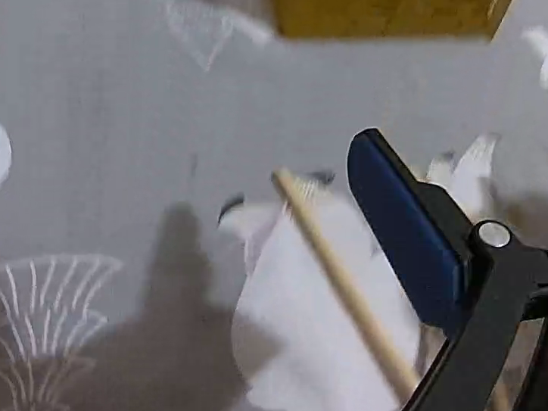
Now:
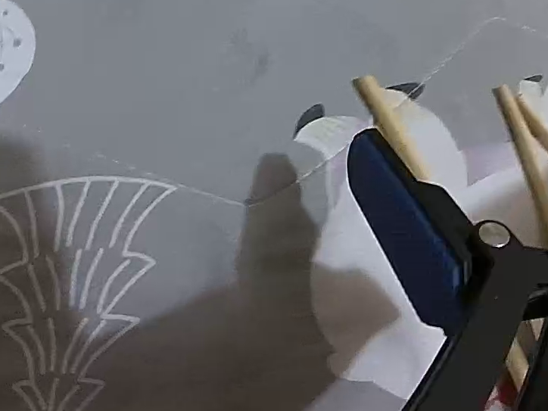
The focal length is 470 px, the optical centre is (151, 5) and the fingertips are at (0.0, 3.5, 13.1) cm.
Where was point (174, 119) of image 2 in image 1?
[122, 211]
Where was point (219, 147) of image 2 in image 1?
[157, 231]
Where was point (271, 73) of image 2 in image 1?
[202, 169]
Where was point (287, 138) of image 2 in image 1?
[213, 221]
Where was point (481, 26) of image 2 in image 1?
[394, 115]
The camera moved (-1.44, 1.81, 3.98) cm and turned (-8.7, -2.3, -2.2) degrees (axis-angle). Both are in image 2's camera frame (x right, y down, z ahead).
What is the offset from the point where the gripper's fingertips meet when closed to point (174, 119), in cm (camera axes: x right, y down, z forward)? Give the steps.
Same point in image 1: (122, 211)
Lens distortion: too large to triangulate
Depth ≈ 14.3 cm
Right of the camera = (x − centre x) × depth / focal length = (174 − 151) × 14.3 / 470 = 0.7 cm
Down from the camera = (y − centre y) × depth / focal length = (119 − 5) × 14.3 / 470 = 3.5 cm
From the fingertips = (right, down, depth) − fingertips = (0.7, 3.5, 14.3) − (0.0, 3.5, 13.1) = (0.7, 0.0, 1.2) cm
If I closed now, would that point be between the fingertips? maybe
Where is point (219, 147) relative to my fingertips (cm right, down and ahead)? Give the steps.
Same point in image 1: (157, 231)
Lens distortion: noticeable, but triangulation still works here
With the camera's turn undone = (157, 231) rotated by (8.7, 2.3, 2.2) degrees = (168, 149)
Parallax in x = 168 − 219 = -51 px
Pixels from centre = 168 − 151 = 17 px
Depth = (focal length × move right − pixels from centre × move ahead) / parallax = (470 × (-1.44) − 17 × 3.98) / (-51) = (-676.8 − 67.66) / (-51) = -744.46 / (-51) = 14.6 cm
Right of the camera ≈ 2.2 cm
Down from the camera ≈ 4.6 cm
From the fingertips = (right, down, depth) − fingertips = (2.2, 4.6, 14.6) − (0.0, 3.5, 13.1) = (2.2, 1.1, 1.5) cm
If I closed now, would that point be between the fingertips? maybe
